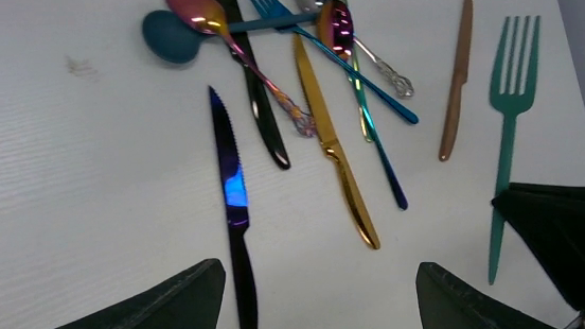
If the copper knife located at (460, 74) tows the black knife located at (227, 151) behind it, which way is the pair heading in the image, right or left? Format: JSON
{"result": "right"}
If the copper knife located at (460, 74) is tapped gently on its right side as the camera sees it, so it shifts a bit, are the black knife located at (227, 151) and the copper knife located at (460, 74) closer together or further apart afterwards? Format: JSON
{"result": "closer together"}
